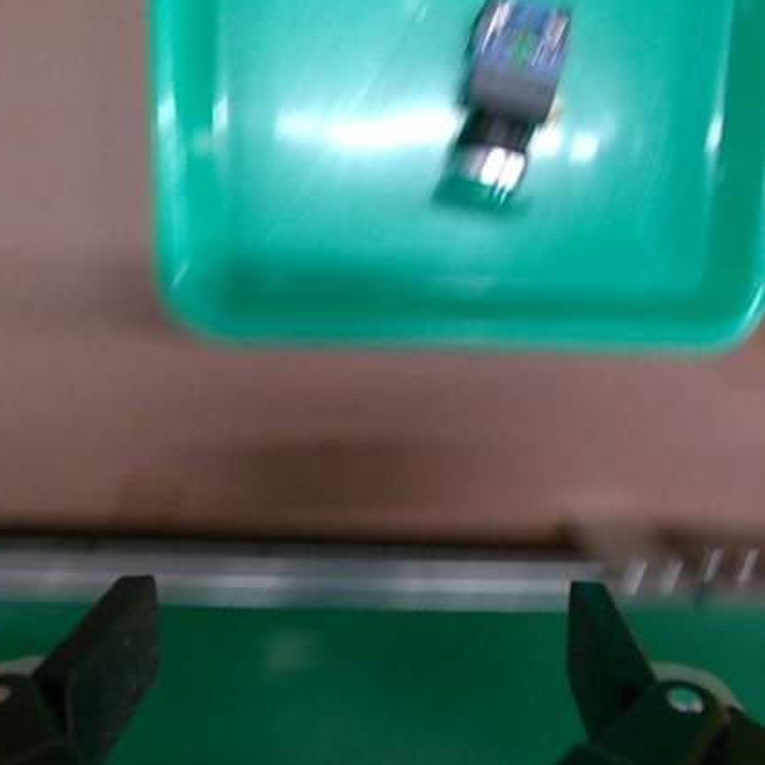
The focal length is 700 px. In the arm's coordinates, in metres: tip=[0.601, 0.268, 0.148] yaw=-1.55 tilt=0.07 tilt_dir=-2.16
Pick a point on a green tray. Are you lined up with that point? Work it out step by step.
Green tray: at (287, 252)
Spot straight below the gripper: (368, 424)
Gap right in the picture ~ -0.032 m
Gap up in the picture ~ 0.077 m
Picture right, in the arm's axes = (cos(yaw), sin(yaw)) = (cos(-1.55), sin(-1.55)) = (0.021, -1.000)
Picture up, in the arm's axes = (-sin(yaw), cos(yaw)) = (1.000, 0.021)
Move = gap right * picture right + gap up * picture up = -0.032 * (0.021, -1.000) + 0.077 * (1.000, 0.021) = (0.076, 0.034) m
Goal = tip + move = (0.601, 0.268) + (0.076, 0.034) = (0.677, 0.302) m
Length of the move = sqrt(0.076**2 + 0.034**2) = 0.083 m
Lined up (within 0.02 m)? 0.083 >= 0.02, so no
